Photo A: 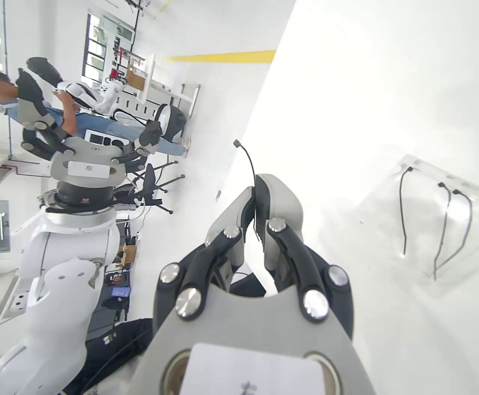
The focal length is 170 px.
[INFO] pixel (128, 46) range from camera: 4.52 m
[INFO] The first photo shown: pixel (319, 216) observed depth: 0.25 m
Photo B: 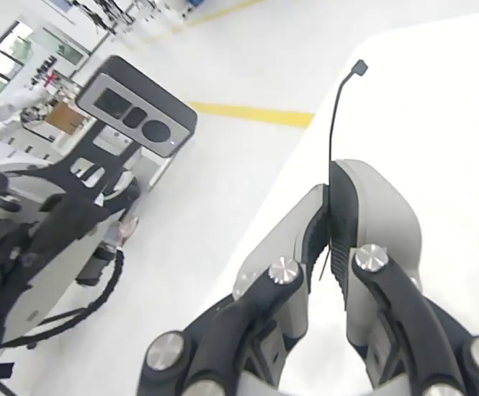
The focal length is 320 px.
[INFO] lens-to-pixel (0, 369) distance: 2.30 m
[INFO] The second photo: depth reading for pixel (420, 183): 0.31 m
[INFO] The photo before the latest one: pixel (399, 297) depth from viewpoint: 0.18 m
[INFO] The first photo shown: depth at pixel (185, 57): 2.91 m
